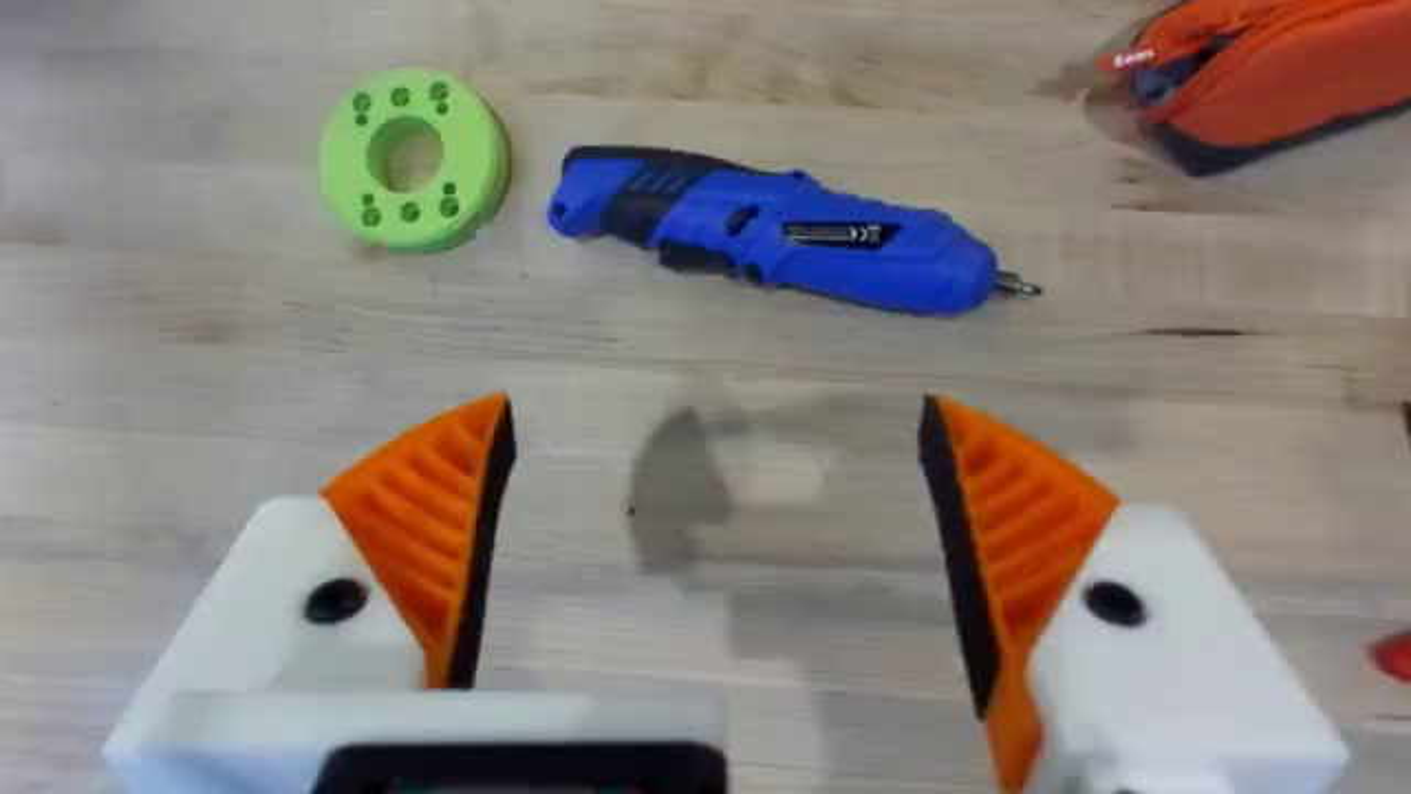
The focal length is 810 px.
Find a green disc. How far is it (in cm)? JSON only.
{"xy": [413, 153], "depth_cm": 40.4}
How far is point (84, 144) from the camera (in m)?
0.41
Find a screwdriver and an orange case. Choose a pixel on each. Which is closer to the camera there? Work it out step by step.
Screwdriver: pixel (770, 232), depth ≈ 35.2 cm
Orange case: pixel (1277, 65), depth ≈ 31.6 cm
Comparison: 31.6 < 35.2
Closer to the camera: orange case
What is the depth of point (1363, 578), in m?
0.37
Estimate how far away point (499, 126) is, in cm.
39.5
